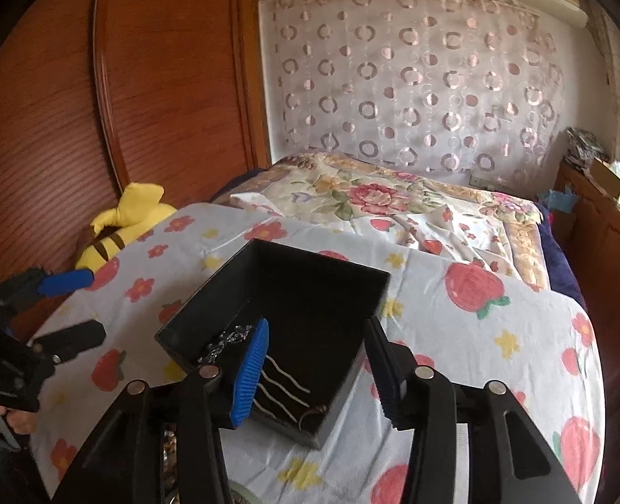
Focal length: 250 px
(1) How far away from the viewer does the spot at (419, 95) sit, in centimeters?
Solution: Roughly 145.1 centimeters.
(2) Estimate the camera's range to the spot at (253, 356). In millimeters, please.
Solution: Roughly 91 millimeters.
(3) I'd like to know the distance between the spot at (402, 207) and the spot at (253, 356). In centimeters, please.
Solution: Roughly 94.2 centimeters.
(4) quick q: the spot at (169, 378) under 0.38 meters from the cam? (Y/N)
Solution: Y.
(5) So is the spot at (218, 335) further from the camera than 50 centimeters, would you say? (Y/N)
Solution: N.
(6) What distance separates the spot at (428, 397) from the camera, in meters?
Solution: Roughly 0.059 meters.
